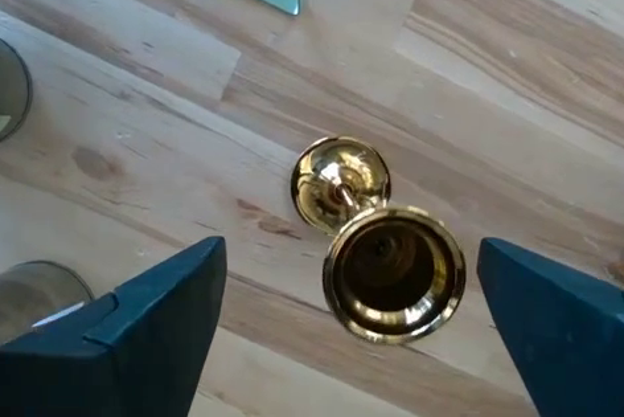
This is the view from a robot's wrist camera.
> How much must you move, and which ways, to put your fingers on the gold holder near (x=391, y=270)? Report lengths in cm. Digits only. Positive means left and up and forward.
[-0.7, -0.3, -0.5]
